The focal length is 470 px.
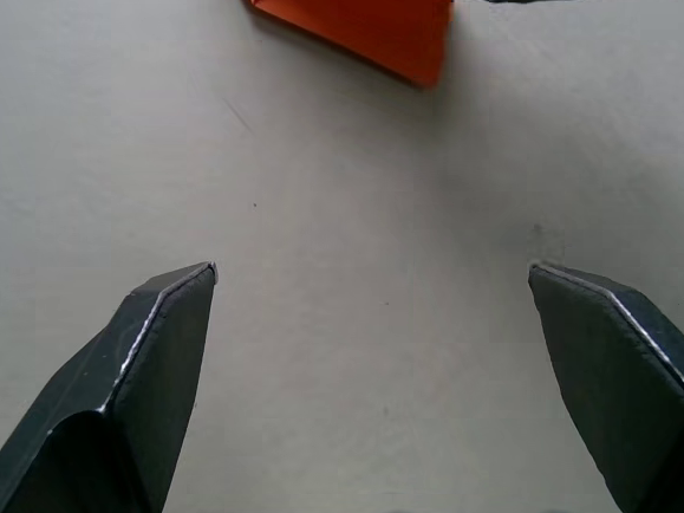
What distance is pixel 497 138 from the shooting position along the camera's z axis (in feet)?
0.661

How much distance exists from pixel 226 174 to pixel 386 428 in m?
0.098

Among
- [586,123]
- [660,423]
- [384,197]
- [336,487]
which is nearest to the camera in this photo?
[660,423]

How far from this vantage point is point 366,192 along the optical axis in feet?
0.563

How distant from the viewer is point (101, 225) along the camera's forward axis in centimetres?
13.8

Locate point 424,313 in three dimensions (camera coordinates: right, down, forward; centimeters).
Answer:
(2.9, 2.0, 16.3)

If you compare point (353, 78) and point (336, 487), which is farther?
point (353, 78)

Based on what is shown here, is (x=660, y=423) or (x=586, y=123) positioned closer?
(x=660, y=423)

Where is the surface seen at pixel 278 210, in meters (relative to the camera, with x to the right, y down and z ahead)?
(-0.022, -0.016, 0.159)

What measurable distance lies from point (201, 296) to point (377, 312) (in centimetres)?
8.0

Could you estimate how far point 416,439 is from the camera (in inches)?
5.90

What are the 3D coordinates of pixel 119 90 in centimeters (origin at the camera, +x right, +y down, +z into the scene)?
(-7.5, -5.6, 15.4)

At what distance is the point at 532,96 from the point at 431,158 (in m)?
0.073

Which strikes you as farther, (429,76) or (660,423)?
(429,76)

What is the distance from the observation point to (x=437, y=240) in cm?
17.4

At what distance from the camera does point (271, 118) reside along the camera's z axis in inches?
6.62

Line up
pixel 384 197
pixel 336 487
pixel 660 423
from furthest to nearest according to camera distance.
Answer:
pixel 384 197
pixel 336 487
pixel 660 423

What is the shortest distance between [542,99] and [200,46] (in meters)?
0.156

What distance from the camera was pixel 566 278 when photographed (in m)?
0.090

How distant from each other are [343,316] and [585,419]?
0.085m

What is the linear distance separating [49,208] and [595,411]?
0.480ft

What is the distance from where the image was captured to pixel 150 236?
0.465 ft

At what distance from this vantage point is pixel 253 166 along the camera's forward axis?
16.0cm
